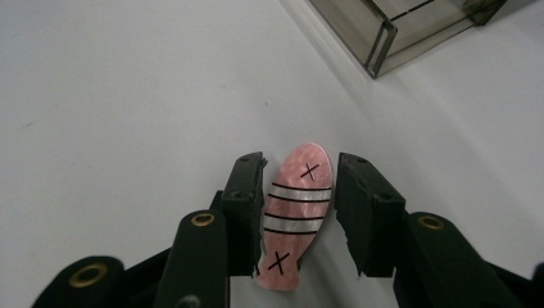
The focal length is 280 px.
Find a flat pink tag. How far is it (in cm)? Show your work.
Location: (295, 214)
Edges: (262, 286), (320, 147)
Size in pixels = sqrt((320 - 262)^2 + (286 - 147)^2) = 151 px
Real size: about 5.2 cm
Distance = focal length * real size / size in pixels = 280 * 5.2 / 151 = 9.6 cm
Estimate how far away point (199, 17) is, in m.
0.147
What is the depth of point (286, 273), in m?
0.088
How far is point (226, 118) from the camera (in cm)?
12.5
